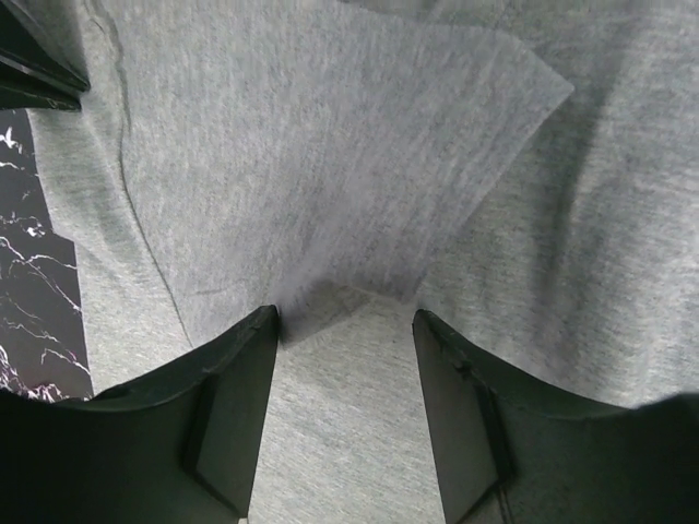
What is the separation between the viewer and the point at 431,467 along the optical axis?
172 millimetres

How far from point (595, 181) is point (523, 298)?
0.041 m

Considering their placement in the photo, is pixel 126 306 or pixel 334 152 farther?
pixel 126 306

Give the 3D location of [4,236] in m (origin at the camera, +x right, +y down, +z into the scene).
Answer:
(-0.236, -0.020, 0.287)

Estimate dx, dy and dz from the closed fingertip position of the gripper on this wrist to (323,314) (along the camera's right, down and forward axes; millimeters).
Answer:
(-9, 0, 22)

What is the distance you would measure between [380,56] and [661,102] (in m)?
0.076

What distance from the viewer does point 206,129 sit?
0.170 meters

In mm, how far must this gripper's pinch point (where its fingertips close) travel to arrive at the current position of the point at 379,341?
24

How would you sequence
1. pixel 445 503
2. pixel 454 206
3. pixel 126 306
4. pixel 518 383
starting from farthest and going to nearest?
pixel 126 306 > pixel 454 206 > pixel 445 503 > pixel 518 383

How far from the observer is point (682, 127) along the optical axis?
0.338ft

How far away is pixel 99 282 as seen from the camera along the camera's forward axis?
241 mm

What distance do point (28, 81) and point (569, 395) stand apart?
8.75 inches

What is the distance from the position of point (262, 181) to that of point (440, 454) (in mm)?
114

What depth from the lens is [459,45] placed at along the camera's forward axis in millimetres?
116

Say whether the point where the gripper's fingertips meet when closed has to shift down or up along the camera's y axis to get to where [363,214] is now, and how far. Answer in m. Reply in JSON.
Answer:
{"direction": "up", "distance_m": 0.037}

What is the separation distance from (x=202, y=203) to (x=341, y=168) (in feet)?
0.230

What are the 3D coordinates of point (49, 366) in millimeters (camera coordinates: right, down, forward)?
(-225, 75, 314)

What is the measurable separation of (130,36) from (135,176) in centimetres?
5.8

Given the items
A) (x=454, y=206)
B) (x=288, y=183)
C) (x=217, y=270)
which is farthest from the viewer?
(x=217, y=270)

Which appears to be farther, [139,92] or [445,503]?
[139,92]

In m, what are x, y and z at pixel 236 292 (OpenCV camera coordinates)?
(-0.052, 0.012, 0.193)

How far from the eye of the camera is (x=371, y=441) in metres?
0.184

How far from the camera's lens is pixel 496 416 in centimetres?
7.2

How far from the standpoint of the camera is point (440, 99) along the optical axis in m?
0.121

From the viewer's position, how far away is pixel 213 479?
0.280 ft

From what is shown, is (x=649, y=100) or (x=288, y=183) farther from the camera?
(x=288, y=183)

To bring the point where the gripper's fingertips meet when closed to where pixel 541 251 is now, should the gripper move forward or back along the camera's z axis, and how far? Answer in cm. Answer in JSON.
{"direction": "back", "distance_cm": 2.0}
